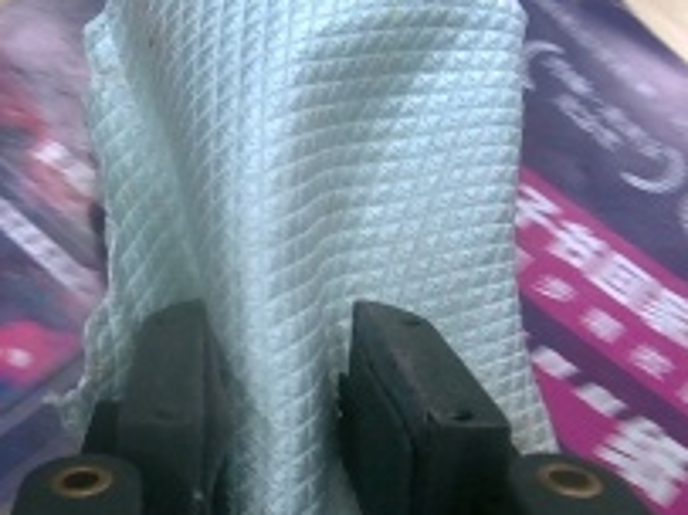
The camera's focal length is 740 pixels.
Measured from the camera, the pale waffle-weave cloth at (310,164) is four inches away.
The range from the camera to point (391,130) is four inches.
In the real scene, point (303,8) and point (577,38) are separated by four inches, point to point.
Looking at point (577,38) and point (310,160), what sits nearer the lens is point (310,160).
Point (350,513) and point (391,130) sit about two inches from each other.
Point (303,8) has a depth from the camera of four inches.
